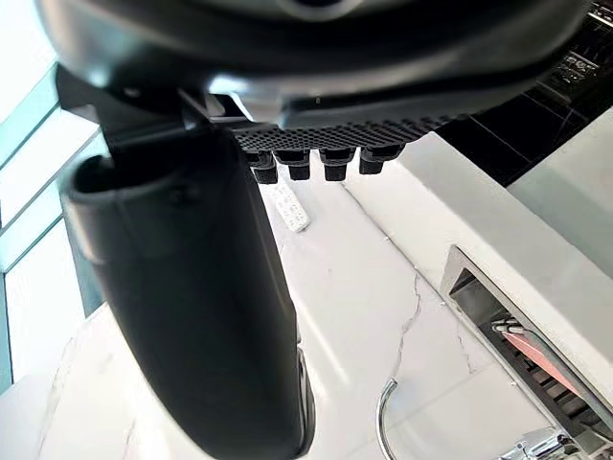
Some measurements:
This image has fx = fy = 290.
Tell me the distance from the viewpoint to the spot at pixel x=538, y=300. Use a full sentence.
As far as I can tell, the spot at pixel x=538, y=300 is 18.0 cm from the camera.

Check whether the distance from the camera to the spot at pixel x=28, y=395 is below 60 cm.
No

Depth reading at the spot at pixel x=549, y=235? Use a full sentence.
Looking through the camera, the spot at pixel x=549, y=235 is about 17.7 cm away.

Now determine: the spot at pixel x=306, y=268 or the spot at pixel x=258, y=194, which is farther from the camera? Use a full sentence.
Between the spot at pixel x=306, y=268 and the spot at pixel x=258, y=194, the object deeper in the scene is the spot at pixel x=306, y=268.

depth of the spot at pixel x=463, y=94
Use a full sentence.
In camera coordinates, the spot at pixel x=463, y=94 has a depth of 5.3 cm.

How far into the scene is the spot at pixel x=74, y=211, counting from the camera? Use a full sentence.
From the viewpoint of this photo, the spot at pixel x=74, y=211 is 4.5 cm away.

